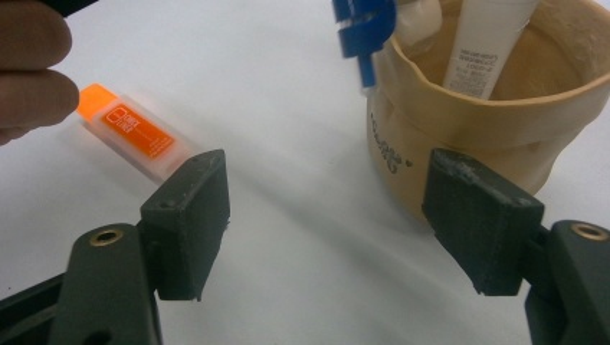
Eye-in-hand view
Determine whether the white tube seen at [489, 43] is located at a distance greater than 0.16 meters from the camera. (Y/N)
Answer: N
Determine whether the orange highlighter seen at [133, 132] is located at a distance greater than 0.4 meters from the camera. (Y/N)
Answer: N
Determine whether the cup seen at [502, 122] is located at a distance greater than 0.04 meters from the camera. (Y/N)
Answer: Y
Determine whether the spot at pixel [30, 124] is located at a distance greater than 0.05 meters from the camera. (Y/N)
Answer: Y
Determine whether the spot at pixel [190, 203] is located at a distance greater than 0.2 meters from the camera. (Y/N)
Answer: N
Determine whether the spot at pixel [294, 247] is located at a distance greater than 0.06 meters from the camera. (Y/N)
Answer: Y
